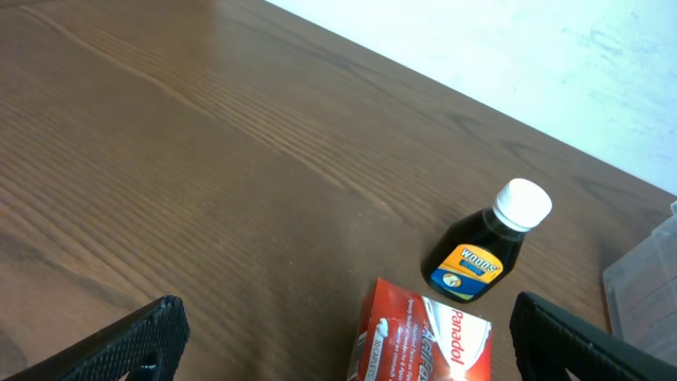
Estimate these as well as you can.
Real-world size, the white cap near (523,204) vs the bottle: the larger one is the bottle.
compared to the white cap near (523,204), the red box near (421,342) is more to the left in this shot.
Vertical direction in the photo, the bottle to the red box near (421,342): down.
